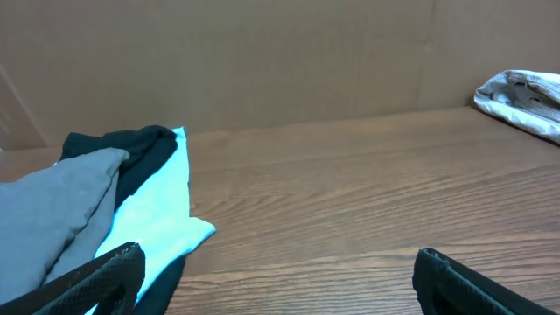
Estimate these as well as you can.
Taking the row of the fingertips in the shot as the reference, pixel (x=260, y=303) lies below it.
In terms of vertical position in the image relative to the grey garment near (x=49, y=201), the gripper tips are further down.
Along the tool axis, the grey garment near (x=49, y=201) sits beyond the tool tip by 22 cm.
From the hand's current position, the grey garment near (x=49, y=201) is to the left.
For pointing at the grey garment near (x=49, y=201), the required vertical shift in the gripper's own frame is down.
